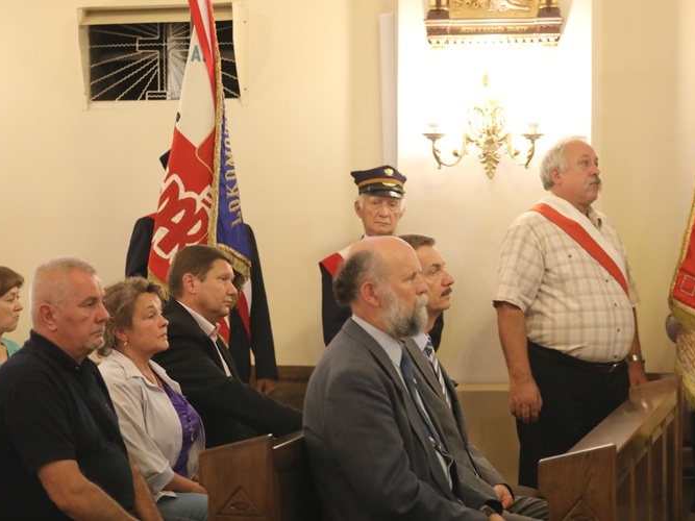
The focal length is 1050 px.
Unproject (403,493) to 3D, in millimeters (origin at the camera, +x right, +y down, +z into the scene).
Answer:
(145, 602, 2703)

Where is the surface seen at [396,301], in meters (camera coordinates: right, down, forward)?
(0.14, 0.12, 2.97)

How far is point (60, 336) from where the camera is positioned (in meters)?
2.85

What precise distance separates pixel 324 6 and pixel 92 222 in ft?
5.62

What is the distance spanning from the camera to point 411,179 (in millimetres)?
5160

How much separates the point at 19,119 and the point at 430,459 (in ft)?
12.3

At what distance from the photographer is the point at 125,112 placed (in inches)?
225

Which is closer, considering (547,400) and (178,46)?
(547,400)

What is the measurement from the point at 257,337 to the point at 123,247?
4.05 ft

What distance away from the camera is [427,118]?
16.8 ft

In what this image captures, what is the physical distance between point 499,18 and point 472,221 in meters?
0.99

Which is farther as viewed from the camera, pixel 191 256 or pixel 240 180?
pixel 240 180

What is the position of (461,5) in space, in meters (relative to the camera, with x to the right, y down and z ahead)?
(0.55, -1.24, 5.10)

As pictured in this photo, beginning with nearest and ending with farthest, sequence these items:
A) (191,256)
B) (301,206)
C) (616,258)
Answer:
(191,256) → (616,258) → (301,206)

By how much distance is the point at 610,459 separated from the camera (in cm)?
286

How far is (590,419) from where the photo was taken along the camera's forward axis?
4.45m

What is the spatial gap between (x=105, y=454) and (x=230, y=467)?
0.37m

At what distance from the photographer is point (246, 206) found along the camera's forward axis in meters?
5.62

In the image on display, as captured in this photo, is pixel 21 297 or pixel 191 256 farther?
pixel 21 297

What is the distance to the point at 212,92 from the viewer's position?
487 cm

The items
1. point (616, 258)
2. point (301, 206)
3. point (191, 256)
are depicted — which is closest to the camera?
point (191, 256)

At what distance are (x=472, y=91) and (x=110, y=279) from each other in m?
2.20

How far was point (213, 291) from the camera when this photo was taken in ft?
12.3
